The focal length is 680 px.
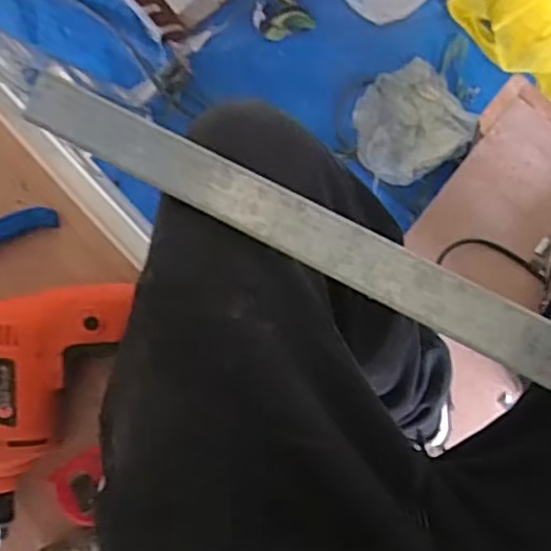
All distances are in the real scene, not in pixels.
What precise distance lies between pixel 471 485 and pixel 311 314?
159 mm

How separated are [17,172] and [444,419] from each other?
536 millimetres

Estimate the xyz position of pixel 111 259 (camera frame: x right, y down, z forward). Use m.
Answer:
(-0.136, -0.009, 0.627)

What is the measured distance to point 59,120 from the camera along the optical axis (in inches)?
20.47

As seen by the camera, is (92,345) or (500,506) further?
(92,345)

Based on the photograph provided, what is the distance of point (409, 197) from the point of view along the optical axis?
57.34 inches

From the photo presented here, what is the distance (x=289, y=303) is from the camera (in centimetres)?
46.0

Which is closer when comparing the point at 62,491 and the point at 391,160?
the point at 62,491

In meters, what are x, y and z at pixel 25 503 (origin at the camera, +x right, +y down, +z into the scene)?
(-0.219, 0.208, 0.635)

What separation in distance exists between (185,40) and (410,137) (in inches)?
20.74

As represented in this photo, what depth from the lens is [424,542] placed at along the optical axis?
411 mm

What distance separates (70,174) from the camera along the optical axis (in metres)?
0.642

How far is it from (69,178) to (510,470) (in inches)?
17.53

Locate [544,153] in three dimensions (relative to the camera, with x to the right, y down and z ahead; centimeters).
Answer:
(36.4, -16.3, 89.5)

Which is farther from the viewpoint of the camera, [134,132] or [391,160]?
[391,160]

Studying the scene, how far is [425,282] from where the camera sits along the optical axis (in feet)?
1.373

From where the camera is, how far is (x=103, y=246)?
2.061ft

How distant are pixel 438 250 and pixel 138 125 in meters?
0.492

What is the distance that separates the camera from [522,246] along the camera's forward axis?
888 mm

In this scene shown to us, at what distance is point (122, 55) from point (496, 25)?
79.0 centimetres

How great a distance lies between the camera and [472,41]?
1443mm

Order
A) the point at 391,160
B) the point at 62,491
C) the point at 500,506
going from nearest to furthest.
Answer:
1. the point at 500,506
2. the point at 62,491
3. the point at 391,160

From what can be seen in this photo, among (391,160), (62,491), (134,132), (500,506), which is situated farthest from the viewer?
(391,160)
